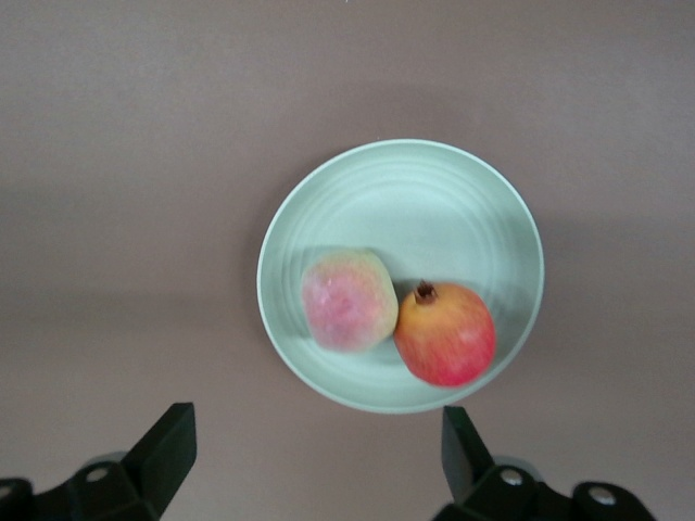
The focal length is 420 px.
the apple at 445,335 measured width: 2.9 inches.
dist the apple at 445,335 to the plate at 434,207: 4.1 inches.
